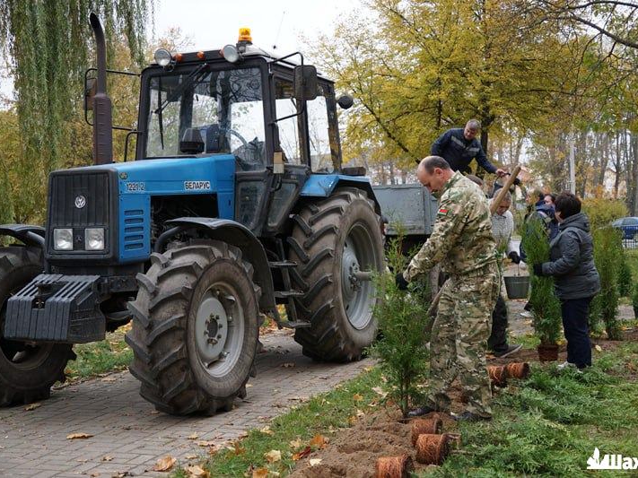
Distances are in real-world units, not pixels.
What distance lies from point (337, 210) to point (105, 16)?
591 cm

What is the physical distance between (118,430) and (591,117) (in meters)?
8.32

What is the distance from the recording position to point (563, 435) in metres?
5.38

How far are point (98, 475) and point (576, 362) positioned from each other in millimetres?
4590

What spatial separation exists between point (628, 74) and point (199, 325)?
582 centimetres

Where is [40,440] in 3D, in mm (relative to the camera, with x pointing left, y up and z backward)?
(2115, -1535, -6152)

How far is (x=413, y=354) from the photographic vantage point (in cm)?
611

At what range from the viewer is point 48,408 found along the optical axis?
725 cm

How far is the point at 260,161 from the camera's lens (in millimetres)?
8434

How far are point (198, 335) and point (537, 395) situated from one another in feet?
9.15

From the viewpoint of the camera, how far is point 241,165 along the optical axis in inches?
332

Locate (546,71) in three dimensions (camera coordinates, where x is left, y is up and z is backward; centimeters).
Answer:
(-521, 385, -1849)

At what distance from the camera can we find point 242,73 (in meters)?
8.52

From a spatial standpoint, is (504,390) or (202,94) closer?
(504,390)

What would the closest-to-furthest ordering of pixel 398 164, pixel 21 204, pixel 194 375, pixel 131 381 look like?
pixel 194 375 < pixel 131 381 < pixel 21 204 < pixel 398 164

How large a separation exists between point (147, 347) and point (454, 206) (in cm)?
259

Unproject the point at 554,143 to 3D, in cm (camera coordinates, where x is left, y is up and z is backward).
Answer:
(-665, 272, -2280)

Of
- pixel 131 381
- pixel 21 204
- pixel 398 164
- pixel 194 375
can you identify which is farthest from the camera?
pixel 398 164

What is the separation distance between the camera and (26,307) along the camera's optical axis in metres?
6.50

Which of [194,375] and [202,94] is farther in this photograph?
[202,94]

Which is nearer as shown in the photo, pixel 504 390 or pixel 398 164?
pixel 504 390

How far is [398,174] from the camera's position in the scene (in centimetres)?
6670

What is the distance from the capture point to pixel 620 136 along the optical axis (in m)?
52.6
